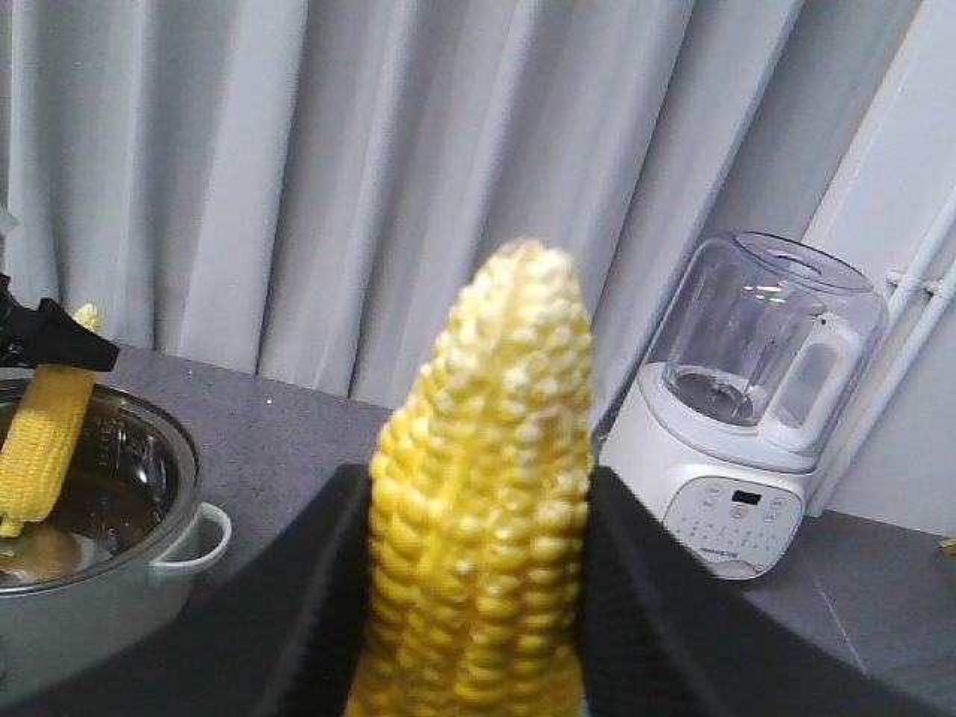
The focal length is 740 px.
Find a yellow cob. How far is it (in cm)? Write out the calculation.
Pixel: (483, 462)
Opposite edges: (373, 475), (587, 485)
Apparent size = √((587 - 373)² + (485 - 475)²) = 214 px
Actual size ≈ 3.2 cm
Depth = focal length × actual size / apparent size = 740 × 3.2 / 214 = 11.1 cm
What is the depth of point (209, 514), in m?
0.586
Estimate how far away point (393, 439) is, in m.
0.112
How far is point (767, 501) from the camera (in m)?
0.780
